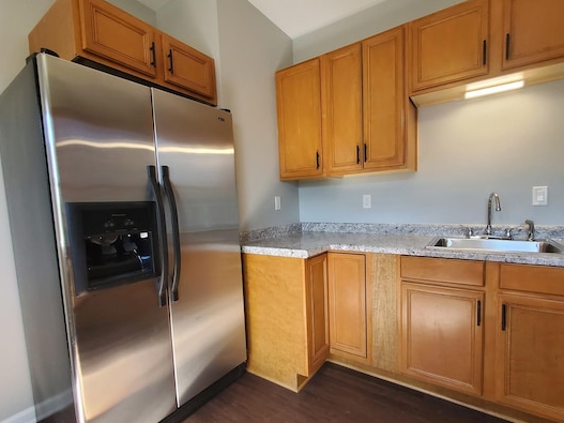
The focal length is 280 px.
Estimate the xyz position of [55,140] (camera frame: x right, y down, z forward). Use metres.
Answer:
(-0.84, -0.26, 1.11)

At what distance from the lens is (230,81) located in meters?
2.05

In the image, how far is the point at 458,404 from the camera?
4.96ft

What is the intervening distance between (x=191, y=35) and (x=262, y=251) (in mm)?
1643

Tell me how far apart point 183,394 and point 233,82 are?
201 cm

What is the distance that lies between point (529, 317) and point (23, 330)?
2.67 meters

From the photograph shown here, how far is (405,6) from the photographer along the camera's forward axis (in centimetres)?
208

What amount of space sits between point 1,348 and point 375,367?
2.17 metres

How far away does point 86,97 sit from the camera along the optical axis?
3.88 feet

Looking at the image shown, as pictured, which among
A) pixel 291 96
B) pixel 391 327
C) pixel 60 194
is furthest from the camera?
pixel 291 96

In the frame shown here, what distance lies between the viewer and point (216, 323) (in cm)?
167

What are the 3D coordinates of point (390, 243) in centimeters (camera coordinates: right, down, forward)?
(70, 21, 175)

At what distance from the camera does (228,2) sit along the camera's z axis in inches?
80.4

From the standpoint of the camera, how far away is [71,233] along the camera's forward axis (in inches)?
43.8

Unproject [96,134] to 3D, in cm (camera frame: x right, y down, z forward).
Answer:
(-75, -31, 120)

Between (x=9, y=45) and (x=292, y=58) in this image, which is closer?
(x=9, y=45)

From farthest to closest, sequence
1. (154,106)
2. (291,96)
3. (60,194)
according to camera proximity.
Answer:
(291,96), (154,106), (60,194)

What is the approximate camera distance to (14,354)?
1580mm

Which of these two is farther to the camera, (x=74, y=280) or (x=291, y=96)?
(x=291, y=96)

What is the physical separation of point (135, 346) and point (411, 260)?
4.90 feet

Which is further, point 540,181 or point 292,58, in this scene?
point 292,58

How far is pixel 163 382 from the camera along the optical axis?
1.40 metres

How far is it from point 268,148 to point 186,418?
1917 mm
